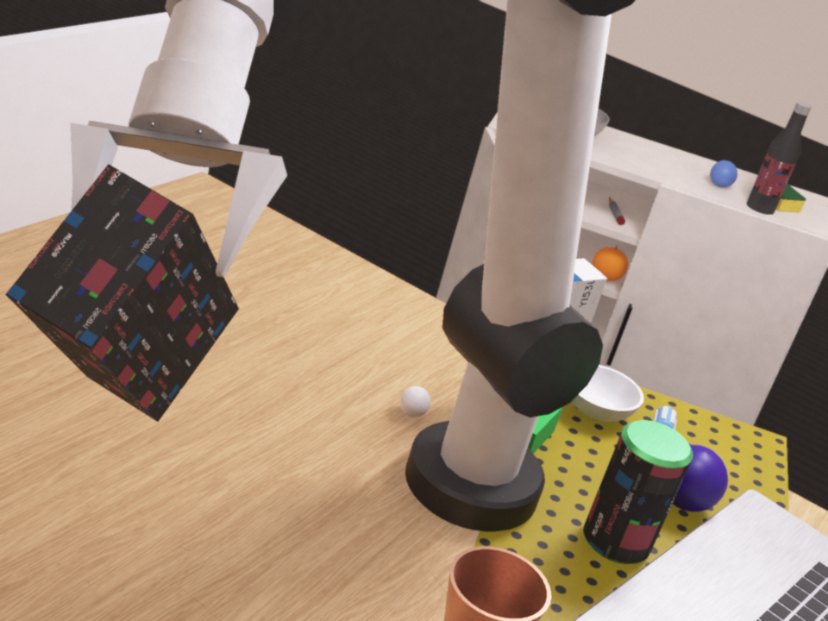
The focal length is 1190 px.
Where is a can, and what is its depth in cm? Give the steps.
Pixel: (636, 492)
Opposite edges: (610, 560), (664, 425)
Span in the image = sqrt((664 - 610)**2 + (560 - 425)**2) = 145 px
Physical span ~ 13.3 cm
Depth = focal length * physical span / span in the image = 1190 * 13.3 / 145 = 109.2 cm
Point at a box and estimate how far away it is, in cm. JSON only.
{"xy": [128, 291], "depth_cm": 70.7}
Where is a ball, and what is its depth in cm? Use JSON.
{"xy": [415, 401], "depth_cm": 119.9}
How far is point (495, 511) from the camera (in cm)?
107.0
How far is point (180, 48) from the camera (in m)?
0.827
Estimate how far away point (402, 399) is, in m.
1.207
